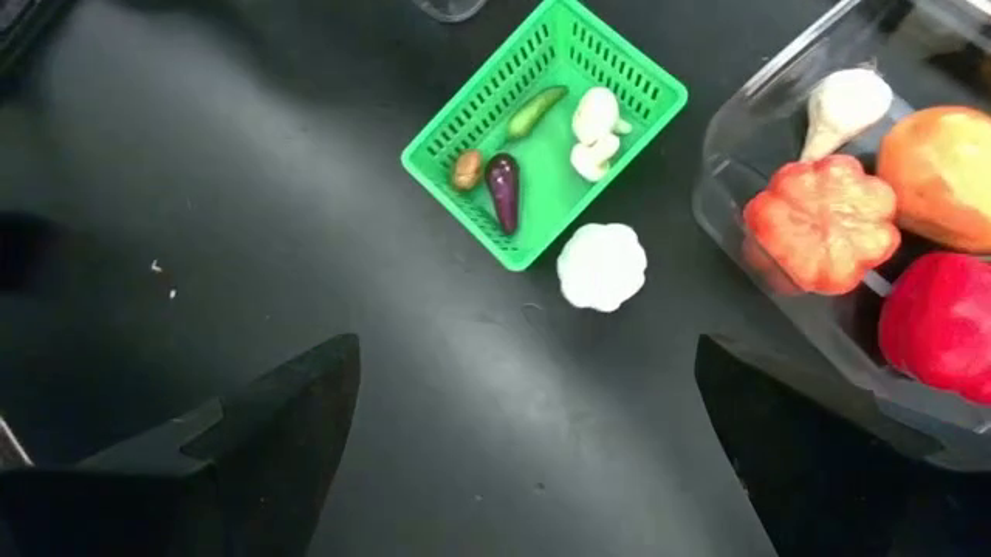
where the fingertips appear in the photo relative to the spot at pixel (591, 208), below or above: below
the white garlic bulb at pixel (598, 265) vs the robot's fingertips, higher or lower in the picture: higher
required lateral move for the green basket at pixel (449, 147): left
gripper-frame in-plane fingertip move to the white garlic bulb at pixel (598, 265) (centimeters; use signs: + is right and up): +5.7, -5.1
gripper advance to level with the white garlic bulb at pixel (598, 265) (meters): 0.210
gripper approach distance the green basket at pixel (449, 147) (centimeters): 27.0
